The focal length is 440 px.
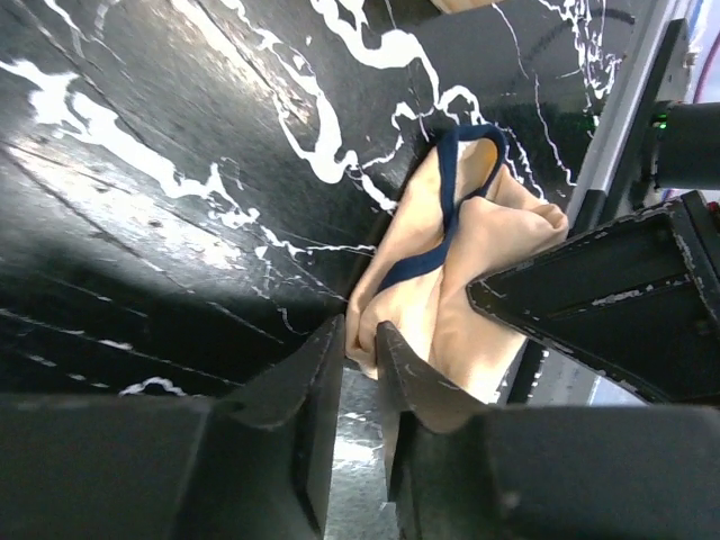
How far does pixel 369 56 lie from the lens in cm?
14.2

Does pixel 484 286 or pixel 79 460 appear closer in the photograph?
pixel 79 460

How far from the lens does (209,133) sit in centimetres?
11.1

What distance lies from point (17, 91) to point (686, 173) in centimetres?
38.0

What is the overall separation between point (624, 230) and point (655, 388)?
53mm

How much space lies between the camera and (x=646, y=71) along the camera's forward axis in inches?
12.98

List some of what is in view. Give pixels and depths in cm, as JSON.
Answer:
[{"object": "underwear", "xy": [450, 281], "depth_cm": 17.9}]

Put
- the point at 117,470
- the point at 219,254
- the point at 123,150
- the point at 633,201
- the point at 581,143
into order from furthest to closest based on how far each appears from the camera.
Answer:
the point at 633,201
the point at 581,143
the point at 219,254
the point at 123,150
the point at 117,470

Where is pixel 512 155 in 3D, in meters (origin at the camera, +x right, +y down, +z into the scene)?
(0.075, -0.059, 0.217)

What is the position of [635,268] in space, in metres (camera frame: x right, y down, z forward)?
(0.090, -0.002, 0.143)

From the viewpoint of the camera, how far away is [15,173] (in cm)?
8.5

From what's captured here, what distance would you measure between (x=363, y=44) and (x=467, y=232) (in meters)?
0.08

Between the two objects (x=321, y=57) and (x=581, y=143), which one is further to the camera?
(x=581, y=143)

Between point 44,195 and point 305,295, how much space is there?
0.244 feet

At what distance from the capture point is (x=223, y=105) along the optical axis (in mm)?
112

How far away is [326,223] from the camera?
0.14 metres

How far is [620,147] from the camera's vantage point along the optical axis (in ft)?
1.05

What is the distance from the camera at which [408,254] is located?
0.17m
